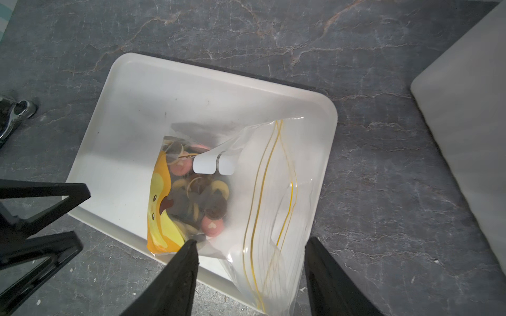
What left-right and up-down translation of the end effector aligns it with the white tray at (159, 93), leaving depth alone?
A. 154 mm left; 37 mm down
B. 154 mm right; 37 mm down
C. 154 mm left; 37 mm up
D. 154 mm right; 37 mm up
C

